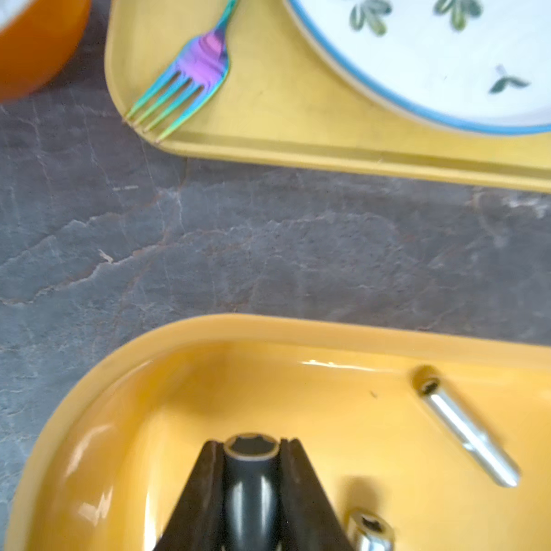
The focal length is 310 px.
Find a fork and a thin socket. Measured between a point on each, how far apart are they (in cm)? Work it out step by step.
Fork: at (189, 76), depth ≈ 13.8 cm
Thin socket: at (466, 429), depth ≈ 12.7 cm
Offset across the image ≈ 18.4 cm
Depth offset = 13.8 - 12.7 = 1.1 cm
Distance = √(offset across the image² + depth offset²) = √(18.4² + 1.1²) = 18.4 cm
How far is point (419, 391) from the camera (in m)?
0.134
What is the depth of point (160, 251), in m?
0.139
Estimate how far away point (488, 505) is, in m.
0.134
